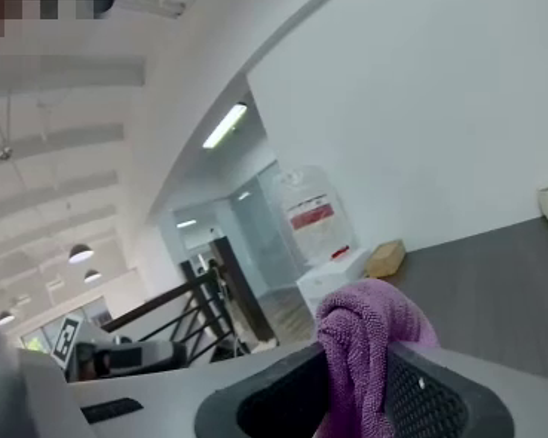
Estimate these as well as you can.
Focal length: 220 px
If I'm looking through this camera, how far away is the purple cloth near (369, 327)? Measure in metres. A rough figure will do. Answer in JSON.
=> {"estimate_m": 0.09}
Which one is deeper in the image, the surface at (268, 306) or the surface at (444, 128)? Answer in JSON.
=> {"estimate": "surface at (268, 306)"}
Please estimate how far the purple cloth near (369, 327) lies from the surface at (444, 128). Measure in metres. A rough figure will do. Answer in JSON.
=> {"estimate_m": 0.94}
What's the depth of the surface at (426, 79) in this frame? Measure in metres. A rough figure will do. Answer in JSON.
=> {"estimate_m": 0.68}
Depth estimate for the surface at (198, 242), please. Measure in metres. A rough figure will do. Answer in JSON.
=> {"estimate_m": 4.79}
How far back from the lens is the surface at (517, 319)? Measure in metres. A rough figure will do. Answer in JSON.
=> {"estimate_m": 0.22}
